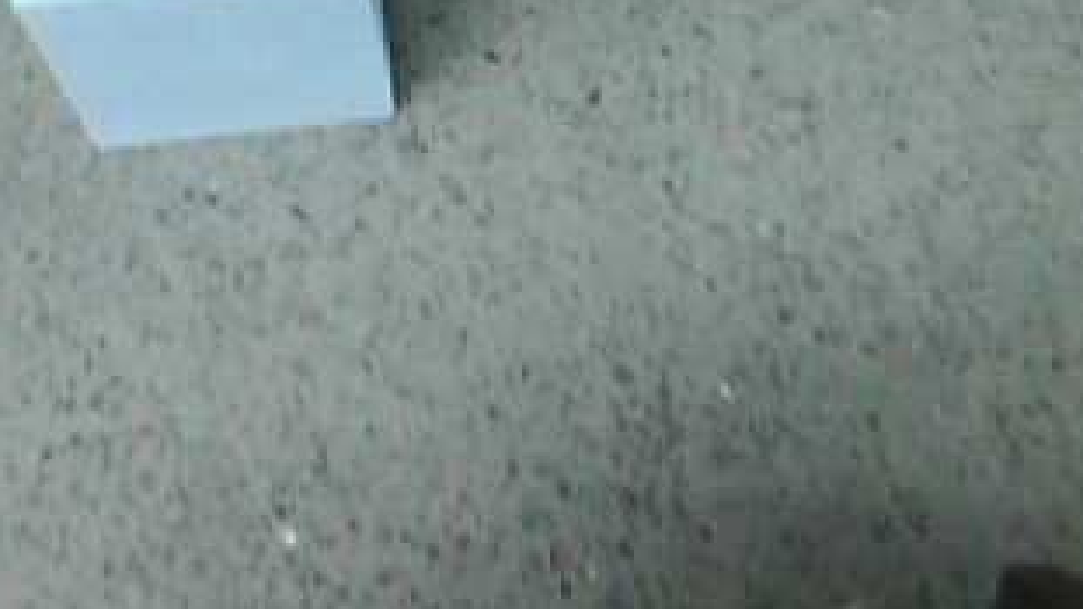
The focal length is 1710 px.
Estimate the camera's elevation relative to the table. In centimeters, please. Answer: 30.6 cm
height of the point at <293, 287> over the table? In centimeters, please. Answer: 0.0 cm
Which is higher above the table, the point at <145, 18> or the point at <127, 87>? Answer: the point at <145, 18>
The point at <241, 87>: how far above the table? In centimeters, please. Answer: 2.1 cm
